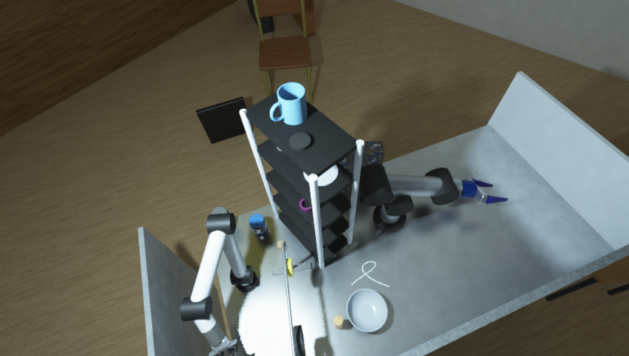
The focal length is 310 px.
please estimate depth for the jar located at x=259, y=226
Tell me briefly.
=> Close to 126.1 centimeters.
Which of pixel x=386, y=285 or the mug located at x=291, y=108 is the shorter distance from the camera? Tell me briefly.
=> Should be the mug located at x=291, y=108.
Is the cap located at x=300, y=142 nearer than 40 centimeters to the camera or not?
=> No.
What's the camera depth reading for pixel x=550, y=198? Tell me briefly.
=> 139.9 centimeters from the camera.
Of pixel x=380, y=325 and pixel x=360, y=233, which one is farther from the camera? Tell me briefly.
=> My answer is pixel x=360, y=233.
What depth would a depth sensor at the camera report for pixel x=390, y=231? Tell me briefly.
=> Roughly 132.6 centimeters from the viewpoint.
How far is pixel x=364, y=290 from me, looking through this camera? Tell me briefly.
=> That's 117.2 centimeters.
